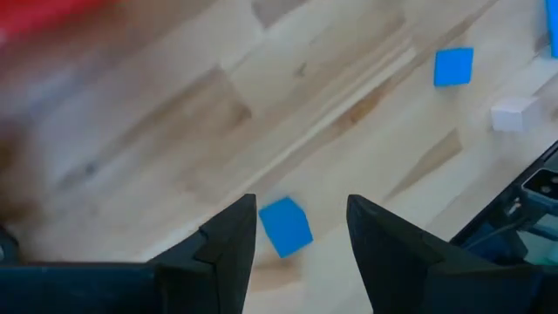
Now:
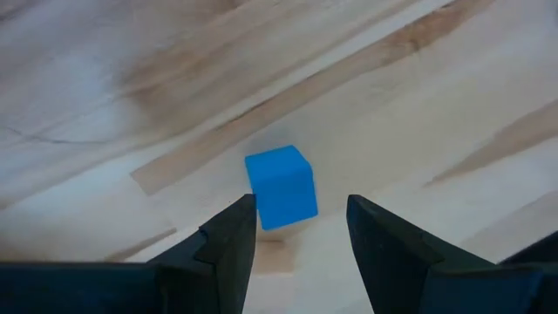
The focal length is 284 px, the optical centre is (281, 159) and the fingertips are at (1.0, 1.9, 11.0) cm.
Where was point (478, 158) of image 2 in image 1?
[411, 178]
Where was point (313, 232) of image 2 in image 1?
[312, 251]
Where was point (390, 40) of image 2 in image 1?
[337, 121]
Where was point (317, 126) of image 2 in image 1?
[302, 181]
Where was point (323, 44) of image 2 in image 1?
[299, 132]
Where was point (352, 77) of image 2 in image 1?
[319, 147]
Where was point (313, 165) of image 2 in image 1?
[304, 207]
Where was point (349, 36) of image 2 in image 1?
[313, 124]
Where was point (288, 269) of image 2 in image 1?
[297, 281]
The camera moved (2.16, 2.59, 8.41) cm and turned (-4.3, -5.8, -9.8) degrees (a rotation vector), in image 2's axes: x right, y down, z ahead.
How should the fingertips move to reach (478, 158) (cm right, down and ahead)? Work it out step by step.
Same point in image 1: (411, 178)
Lens distortion: small
Without the rotation = (411, 178) rotated by (4.3, 5.8, 9.8) degrees = (443, 183)
Disparity in x = 443 − 478 = -35 px
Pixels from centre = 443 − 281 = 162 px
Depth = (focal length × move right − pixels from centre × move ahead) / disparity = (284 × 2.16 − 162 × 8.41) / (-35) = (613.44 − 1362.42) / (-35) = -748.98 / (-35) = 21.4 cm
Right of the camera ≈ 15.1 cm
Down from the camera ≈ -0.1 cm
From the fingertips = (right, down, depth) − fingertips = (15.1, -0.1, 21.4) − (1.0, 1.9, 11.0) = (14.1, -2.0, 10.4) cm
If I closed now, would that point be between the fingertips? no
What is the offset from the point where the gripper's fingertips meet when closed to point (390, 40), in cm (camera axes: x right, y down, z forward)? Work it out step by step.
Same point in image 1: (337, 121)
Lens distortion: small
Without the rotation = (337, 121) rotated by (4.3, 5.8, 9.8) degrees = (376, 111)
Disparity in y = 111 − 40 = 71 px
Pixels from centre = 111 − 159 = -48 px
Depth = (focal length × move down − pixels from centre × move ahead) / disparity = (284 × 2.59 − (-48) × 8.41) / 71 = (735.56 − (-403.68)) / 71 = 1139.24 / 71 = 16.0 cm
Right of the camera = (x − centre x) × depth / focal length = (390 − 281) × 16.0 / 284 = 6.1 cm
Down from the camera = (y − centre y) × depth / focal length = (40 − 159) × 16.0 / 284 = -6.7 cm
From the fingertips = (right, down, depth) − fingertips = (6.1, -6.7, 16.0) − (1.0, 1.9, 11.0) = (5.1, -8.6, 5.0) cm
If I closed now, would that point be between the fingertips? no
